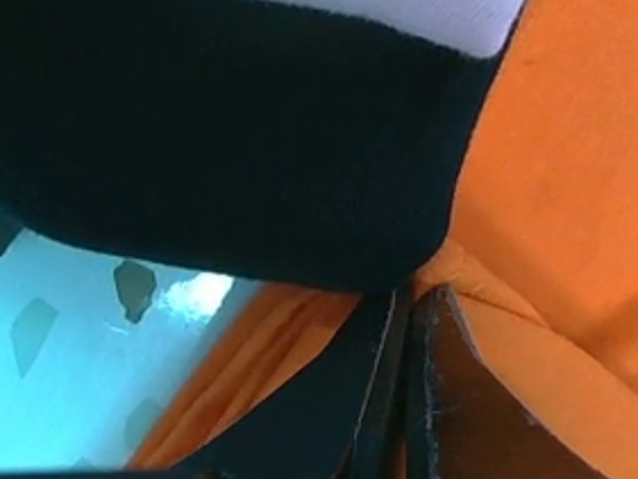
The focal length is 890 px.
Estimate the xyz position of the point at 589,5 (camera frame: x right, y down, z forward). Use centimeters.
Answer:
(5.4, -4.7, 16.9)

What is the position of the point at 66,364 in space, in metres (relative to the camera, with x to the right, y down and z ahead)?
(-0.045, 0.022, 0.174)

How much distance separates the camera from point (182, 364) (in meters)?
0.179

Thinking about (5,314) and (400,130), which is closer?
(400,130)

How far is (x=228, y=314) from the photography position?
0.177 m

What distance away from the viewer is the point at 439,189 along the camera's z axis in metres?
0.131

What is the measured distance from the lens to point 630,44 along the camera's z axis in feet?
0.570

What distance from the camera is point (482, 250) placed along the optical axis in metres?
0.184

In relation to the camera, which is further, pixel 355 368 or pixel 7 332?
pixel 7 332

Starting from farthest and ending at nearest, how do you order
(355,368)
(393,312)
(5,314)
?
(5,314)
(393,312)
(355,368)

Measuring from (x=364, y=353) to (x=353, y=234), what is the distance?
2.8 cm

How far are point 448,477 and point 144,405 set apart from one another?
115 millimetres

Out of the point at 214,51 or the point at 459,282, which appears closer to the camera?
the point at 214,51

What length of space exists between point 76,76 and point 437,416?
62 millimetres

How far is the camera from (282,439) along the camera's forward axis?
86mm

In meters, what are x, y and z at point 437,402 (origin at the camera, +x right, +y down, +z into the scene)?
(0.012, 0.017, 0.093)

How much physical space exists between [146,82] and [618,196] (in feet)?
0.369

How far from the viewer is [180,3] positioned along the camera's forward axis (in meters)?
0.112

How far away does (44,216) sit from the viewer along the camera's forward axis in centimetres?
12.8

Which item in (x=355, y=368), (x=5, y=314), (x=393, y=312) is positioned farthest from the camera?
(x=5, y=314)

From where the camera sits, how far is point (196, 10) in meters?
0.112
